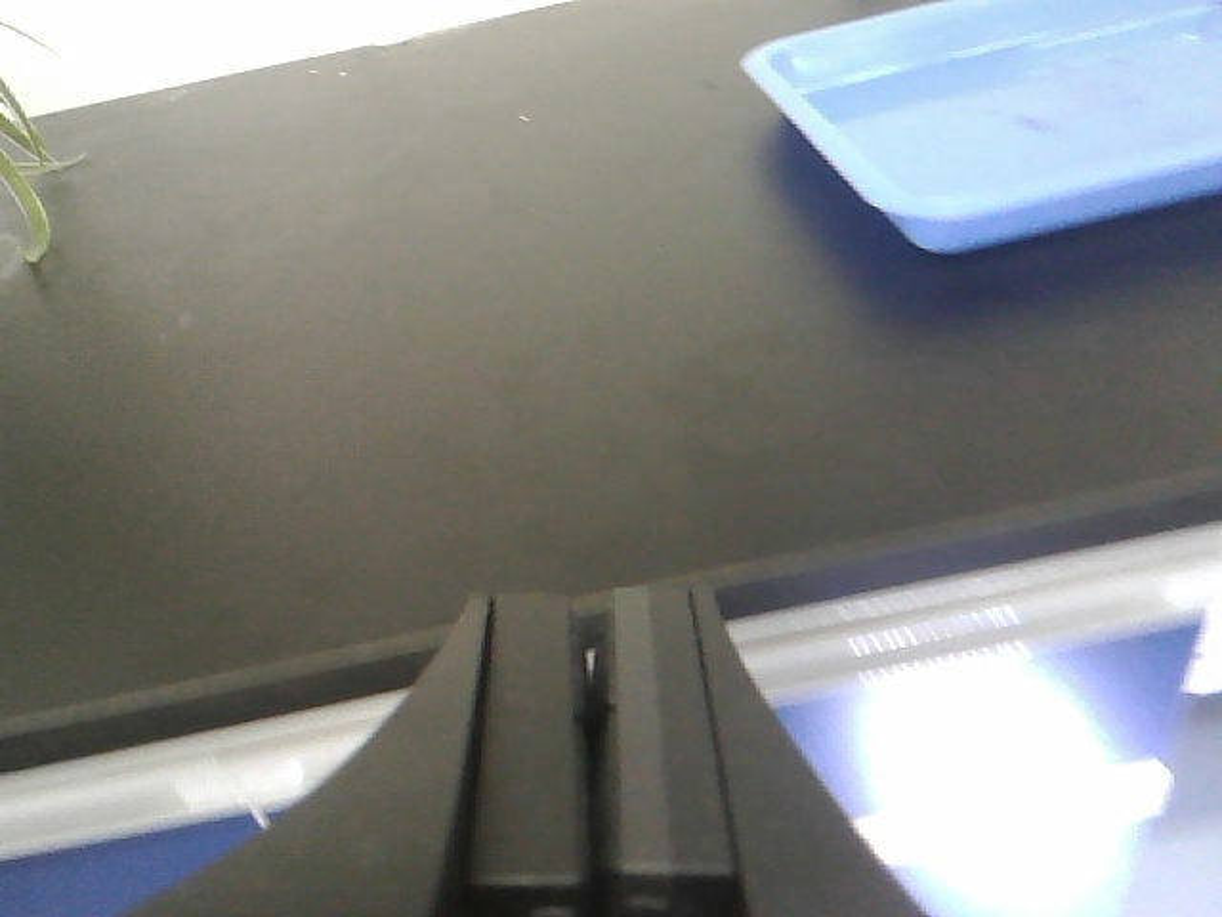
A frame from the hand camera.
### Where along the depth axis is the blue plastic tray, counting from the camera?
19.8 inches

